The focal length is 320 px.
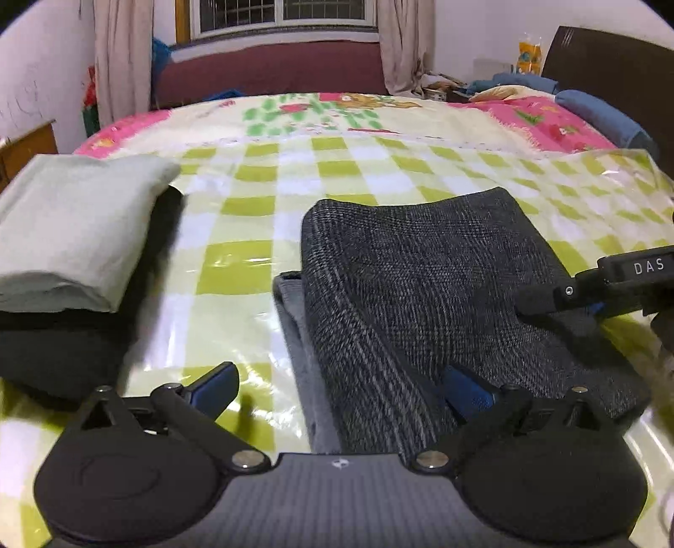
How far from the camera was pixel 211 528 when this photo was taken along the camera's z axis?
0.04 meters

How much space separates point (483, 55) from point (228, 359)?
250.6 centimetres

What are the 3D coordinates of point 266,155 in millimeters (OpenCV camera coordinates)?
(-115, -208, 440)

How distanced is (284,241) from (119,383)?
16.7cm

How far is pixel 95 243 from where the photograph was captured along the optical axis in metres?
0.14

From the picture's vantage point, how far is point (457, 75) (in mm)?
1777

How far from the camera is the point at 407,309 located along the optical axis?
6.41 inches

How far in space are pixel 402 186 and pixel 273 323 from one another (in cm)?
25.4

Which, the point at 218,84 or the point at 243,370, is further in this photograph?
the point at 218,84

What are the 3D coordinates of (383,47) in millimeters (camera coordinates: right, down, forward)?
(272, -1564, 1556)

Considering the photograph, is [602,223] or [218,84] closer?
[602,223]

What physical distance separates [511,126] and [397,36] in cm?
142.8

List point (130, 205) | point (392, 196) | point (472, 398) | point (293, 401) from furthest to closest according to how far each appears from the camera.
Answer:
point (392, 196), point (130, 205), point (293, 401), point (472, 398)

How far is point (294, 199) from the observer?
320mm

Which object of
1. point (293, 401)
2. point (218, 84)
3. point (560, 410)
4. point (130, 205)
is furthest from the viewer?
point (218, 84)

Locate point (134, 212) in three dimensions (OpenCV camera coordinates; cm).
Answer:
(-14.0, -5.3, 17.4)

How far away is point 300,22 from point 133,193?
2244 mm

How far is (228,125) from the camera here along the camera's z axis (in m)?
0.61

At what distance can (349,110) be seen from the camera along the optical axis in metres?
0.71

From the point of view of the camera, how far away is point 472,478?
5.0 centimetres

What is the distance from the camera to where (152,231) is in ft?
0.70

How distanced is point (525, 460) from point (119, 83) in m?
2.56

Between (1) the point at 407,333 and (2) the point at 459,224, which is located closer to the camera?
(1) the point at 407,333
